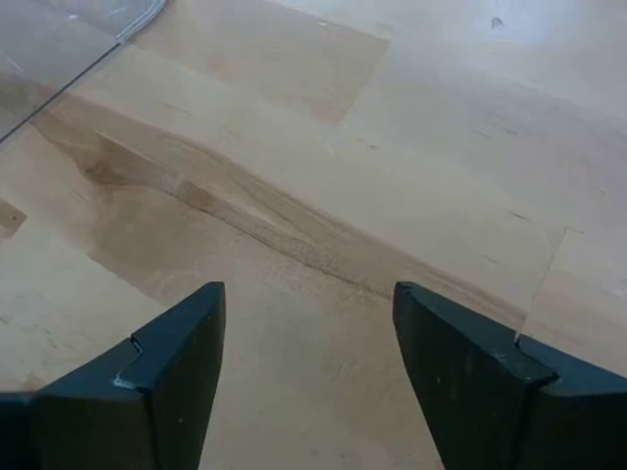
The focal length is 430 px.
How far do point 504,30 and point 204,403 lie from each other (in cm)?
16.7

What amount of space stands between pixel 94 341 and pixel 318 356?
0.079 metres

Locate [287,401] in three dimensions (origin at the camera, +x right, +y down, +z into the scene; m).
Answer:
(-0.008, 0.052, 0.133)

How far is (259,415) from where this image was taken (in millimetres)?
132

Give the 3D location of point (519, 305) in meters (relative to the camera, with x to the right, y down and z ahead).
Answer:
(0.062, 0.022, 0.135)

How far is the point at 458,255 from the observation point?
14.1cm

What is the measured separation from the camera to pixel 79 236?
0.159 m

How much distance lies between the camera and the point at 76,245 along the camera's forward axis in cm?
15.7

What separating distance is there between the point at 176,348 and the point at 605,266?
0.130 m

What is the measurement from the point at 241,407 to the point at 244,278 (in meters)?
0.042

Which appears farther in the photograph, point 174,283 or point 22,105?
point 22,105

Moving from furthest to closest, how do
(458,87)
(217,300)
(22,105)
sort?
(22,105) → (458,87) → (217,300)

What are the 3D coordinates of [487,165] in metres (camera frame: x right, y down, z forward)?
(0.059, -0.024, 0.150)

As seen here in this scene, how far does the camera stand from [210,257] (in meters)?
0.150

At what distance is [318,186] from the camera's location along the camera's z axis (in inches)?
6.08

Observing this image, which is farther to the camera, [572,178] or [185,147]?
[185,147]

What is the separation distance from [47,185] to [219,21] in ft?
0.335

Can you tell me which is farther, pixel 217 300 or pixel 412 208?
pixel 412 208

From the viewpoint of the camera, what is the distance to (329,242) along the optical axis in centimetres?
14.7

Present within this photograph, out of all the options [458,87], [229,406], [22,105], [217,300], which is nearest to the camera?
[217,300]

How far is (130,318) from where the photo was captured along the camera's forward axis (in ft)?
0.480

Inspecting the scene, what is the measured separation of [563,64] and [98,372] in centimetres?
17.5

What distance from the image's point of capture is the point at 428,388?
0.295 ft
